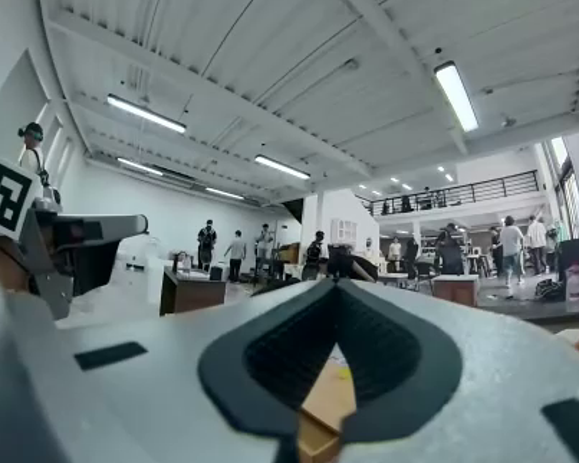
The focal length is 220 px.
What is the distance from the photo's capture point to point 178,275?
2.141 meters

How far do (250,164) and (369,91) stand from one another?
10.569 ft

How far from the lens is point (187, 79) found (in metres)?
2.017

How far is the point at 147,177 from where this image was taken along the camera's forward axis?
5295 millimetres

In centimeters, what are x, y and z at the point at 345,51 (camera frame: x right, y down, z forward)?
(45.6, -163.1, 146.1)

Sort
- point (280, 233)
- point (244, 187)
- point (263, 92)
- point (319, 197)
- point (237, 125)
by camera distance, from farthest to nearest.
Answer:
point (280, 233) > point (244, 187) > point (319, 197) > point (237, 125) > point (263, 92)

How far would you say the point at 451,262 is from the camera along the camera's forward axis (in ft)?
11.494

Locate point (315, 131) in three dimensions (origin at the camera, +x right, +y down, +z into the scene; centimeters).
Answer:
(36.3, -152.0, 303.0)

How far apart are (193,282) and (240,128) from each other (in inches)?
95.03

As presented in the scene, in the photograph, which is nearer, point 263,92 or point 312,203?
point 263,92

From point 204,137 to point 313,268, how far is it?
10.781ft

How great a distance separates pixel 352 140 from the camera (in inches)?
121.93

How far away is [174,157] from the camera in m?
4.828

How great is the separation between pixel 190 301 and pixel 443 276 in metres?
3.257

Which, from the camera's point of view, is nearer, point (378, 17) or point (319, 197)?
point (378, 17)

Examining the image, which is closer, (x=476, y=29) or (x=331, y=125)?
(x=476, y=29)

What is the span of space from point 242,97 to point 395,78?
1.906m

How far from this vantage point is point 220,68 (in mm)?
1943

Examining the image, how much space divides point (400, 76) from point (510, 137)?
2203 mm

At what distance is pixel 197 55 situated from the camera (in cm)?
177.2

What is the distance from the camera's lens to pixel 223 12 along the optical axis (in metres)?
1.239

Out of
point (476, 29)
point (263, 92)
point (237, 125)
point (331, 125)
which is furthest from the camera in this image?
point (237, 125)

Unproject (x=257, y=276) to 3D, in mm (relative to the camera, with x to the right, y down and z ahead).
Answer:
(-939, 1343, 6637)
